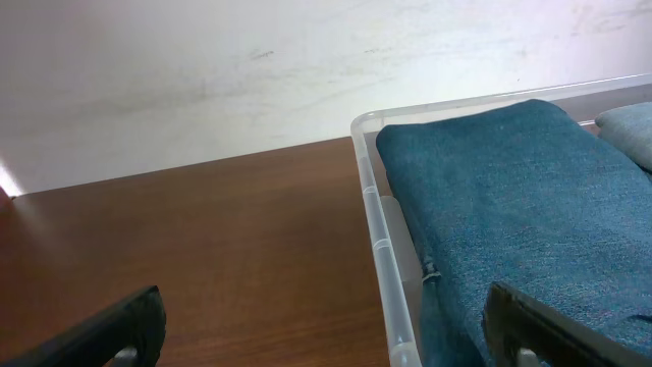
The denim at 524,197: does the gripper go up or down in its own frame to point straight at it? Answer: Down.
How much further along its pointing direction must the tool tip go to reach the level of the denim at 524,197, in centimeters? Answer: 10.9 centimeters.
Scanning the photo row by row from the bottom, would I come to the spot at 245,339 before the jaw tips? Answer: Yes.
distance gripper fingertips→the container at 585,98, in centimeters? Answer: 34.6 centimeters.
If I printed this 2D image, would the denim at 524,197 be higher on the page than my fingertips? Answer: Yes.
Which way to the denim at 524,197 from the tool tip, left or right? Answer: Right.
